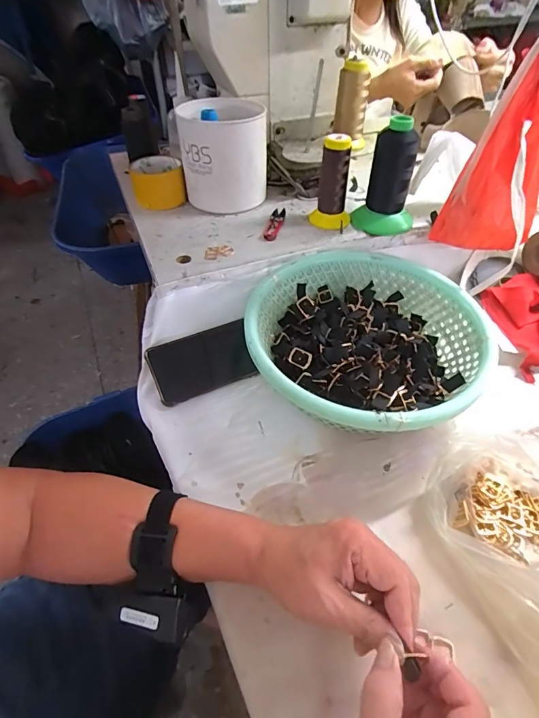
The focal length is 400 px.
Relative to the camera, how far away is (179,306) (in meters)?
0.52

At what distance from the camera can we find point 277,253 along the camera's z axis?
537 mm

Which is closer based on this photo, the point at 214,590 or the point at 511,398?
the point at 214,590

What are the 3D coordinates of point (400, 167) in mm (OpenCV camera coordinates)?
(174, -254, 530)

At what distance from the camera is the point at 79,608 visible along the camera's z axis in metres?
0.45

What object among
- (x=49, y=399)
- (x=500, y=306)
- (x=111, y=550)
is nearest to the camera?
(x=111, y=550)

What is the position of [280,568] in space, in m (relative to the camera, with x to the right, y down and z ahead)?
(0.008, 0.154, 0.296)

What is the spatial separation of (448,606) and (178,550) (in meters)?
0.23

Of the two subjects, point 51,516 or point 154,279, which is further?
point 154,279

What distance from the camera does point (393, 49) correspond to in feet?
3.47

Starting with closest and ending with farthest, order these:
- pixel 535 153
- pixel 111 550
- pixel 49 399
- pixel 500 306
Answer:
pixel 111 550
pixel 535 153
pixel 500 306
pixel 49 399

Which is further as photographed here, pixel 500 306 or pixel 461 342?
pixel 500 306

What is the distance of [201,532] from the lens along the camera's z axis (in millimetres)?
321

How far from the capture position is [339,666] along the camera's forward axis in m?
0.31

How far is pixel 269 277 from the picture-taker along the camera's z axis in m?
0.50

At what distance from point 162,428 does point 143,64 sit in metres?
2.61

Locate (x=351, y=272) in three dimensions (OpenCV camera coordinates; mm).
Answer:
(113, -118, 550)

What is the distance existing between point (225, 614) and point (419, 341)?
33.5 cm

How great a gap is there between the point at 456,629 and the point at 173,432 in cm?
32.1

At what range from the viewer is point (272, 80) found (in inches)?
23.98

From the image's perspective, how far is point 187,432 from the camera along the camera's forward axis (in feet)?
1.50

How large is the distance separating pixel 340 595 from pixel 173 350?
0.35 m

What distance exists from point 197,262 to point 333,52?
1.351ft
